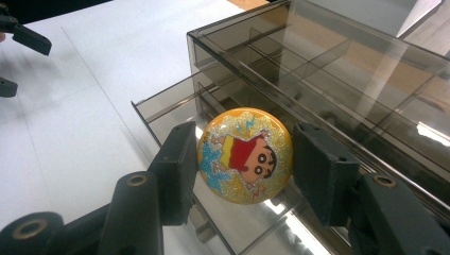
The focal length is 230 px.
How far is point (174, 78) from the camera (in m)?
0.317
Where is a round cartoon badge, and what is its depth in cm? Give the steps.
Location: (244, 150)
Edges: (245, 108), (245, 203)
Apparent size = 203 - 108 = 95 px
True size ≈ 3.7 cm
Distance = focal length × true size / apparent size = 230 × 3.7 / 95 = 9.0 cm
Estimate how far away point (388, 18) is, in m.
1.350
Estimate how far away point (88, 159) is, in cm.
23.8
